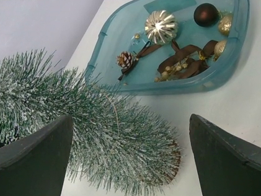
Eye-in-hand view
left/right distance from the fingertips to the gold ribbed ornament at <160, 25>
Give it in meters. Right 0.062 meters.
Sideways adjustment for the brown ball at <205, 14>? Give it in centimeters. Right 14.7 centimeters.
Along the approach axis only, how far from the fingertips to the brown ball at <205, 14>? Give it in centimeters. 34.1 centimeters.
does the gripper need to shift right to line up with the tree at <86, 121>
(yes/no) No.
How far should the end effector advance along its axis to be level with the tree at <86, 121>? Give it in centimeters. 5.7 centimeters.
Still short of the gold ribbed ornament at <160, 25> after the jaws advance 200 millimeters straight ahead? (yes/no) Yes.
